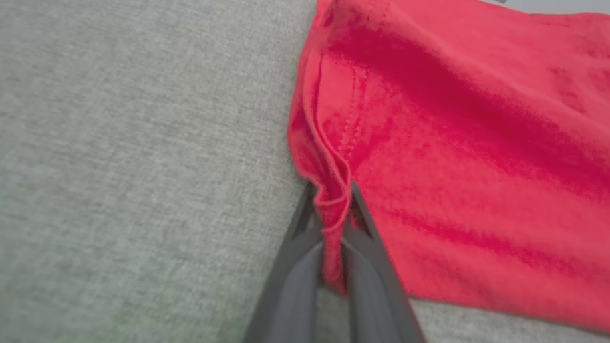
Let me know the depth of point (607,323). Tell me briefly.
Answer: From the lens, point (607,323) is about 9.5 cm away.
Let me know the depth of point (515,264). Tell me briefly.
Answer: From the lens, point (515,264) is about 10.0 cm away.
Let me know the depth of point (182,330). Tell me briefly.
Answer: From the lens, point (182,330) is about 7.8 cm away.
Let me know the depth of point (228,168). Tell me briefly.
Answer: From the lens, point (228,168) is about 10.2 cm away.
